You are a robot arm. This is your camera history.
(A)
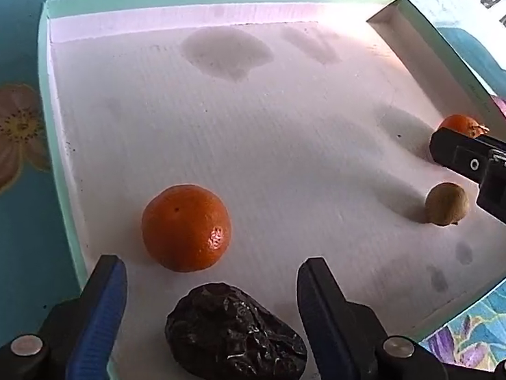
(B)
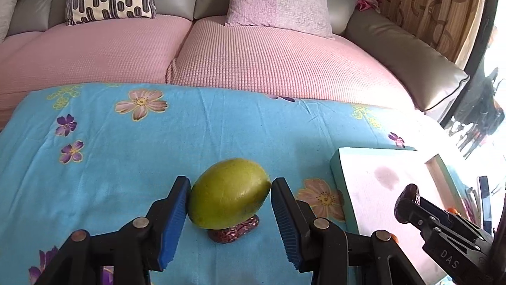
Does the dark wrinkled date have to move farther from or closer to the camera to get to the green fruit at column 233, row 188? closer
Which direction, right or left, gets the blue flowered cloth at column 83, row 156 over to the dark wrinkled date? right
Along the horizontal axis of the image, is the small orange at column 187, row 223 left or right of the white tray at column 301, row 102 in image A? left
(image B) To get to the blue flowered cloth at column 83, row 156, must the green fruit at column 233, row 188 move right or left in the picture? left
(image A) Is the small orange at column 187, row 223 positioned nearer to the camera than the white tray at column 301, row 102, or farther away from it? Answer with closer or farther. closer
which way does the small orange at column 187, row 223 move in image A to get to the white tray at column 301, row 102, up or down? up
